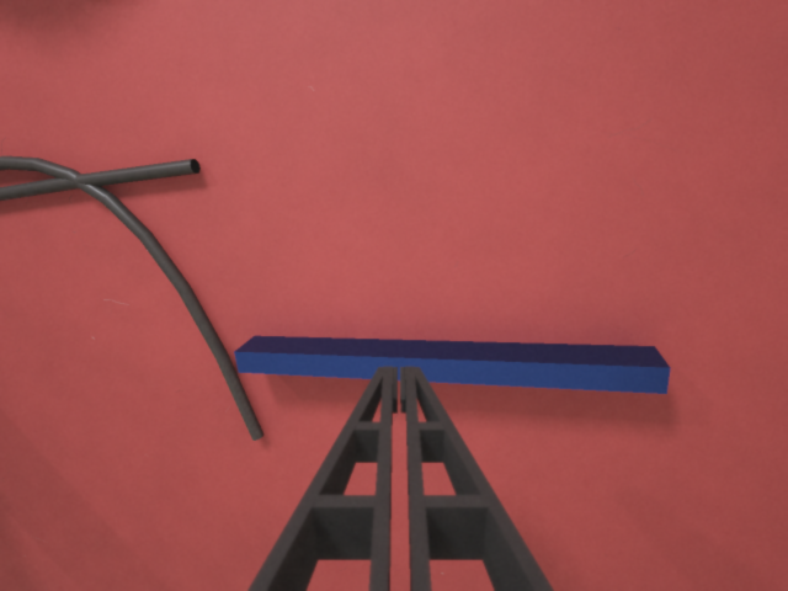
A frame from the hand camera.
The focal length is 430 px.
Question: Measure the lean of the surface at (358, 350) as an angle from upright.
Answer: 1°.

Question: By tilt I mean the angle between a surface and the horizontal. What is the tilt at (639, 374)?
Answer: 0°.

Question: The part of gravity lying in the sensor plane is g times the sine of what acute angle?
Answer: 24°.

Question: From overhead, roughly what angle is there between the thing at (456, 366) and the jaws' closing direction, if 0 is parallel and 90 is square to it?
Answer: 4°.

